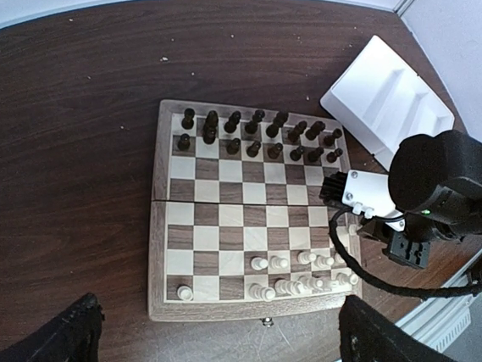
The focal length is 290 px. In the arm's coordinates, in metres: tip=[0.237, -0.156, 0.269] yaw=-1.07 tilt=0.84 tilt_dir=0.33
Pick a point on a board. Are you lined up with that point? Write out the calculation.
Board: pixel (224, 209)
Spot straight below the gripper: (183, 290)
Gap right in the image ≈ 0.048 m
Gap up in the image ≈ 0.099 m
Image right, in the arm's axes = (cos(yaw), sin(yaw)) = (cos(-1.07), sin(-1.07)) = (0.480, -0.877)
Image up, in the arm's axes = (-sin(yaw), cos(yaw)) = (0.877, 0.480)
Move = gap right · image right + gap up · image up = 0.048 · (0.480, -0.877) + 0.099 · (0.877, 0.480) = (0.110, 0.005) m
Target = tip + move = (0.237, -0.156) + (0.110, 0.005) = (0.347, -0.151) m
Distance to move = √(0.110² + 0.005²) = 0.110 m
Lined up (within 0.02 m)? 0.110 ≥ 0.02, so no
